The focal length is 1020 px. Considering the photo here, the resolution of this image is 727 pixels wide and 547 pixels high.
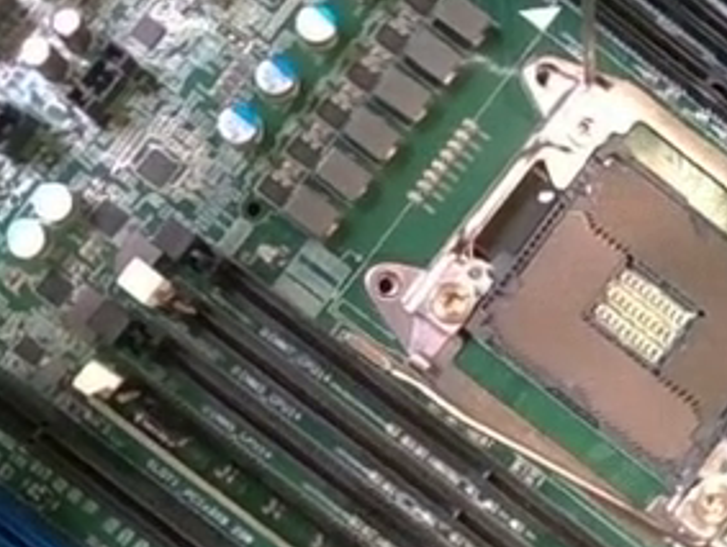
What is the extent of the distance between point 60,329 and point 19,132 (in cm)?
4.2

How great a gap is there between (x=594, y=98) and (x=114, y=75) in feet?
0.332

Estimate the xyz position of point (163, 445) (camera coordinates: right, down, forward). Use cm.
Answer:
(-4.3, 3.7, 21.4)

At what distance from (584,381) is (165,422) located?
3.53 inches

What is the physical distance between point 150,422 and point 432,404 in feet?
0.198

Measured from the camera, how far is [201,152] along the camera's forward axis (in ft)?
0.714

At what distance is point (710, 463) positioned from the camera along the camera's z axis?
218 mm

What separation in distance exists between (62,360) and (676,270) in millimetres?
133

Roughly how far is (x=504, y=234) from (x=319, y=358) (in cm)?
4.8

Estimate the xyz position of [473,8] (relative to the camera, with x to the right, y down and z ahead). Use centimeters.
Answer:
(2.3, -5.5, 21.3)

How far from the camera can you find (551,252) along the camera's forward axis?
0.218 m

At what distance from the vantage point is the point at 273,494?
0.696 feet

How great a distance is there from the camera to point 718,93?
21.6 centimetres

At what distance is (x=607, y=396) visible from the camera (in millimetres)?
217

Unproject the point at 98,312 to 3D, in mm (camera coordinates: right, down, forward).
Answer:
(-52, 8, 197)

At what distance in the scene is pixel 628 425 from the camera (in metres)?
0.217

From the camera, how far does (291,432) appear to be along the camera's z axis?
0.214 metres

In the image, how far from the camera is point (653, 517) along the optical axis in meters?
0.216
